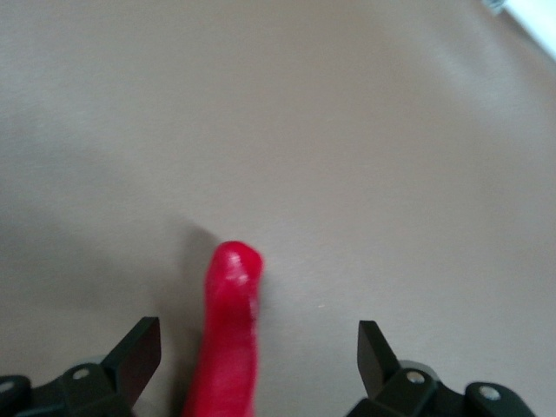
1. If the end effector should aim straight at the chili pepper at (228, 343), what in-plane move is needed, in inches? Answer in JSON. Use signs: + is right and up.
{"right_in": -0.6, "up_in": -0.1}
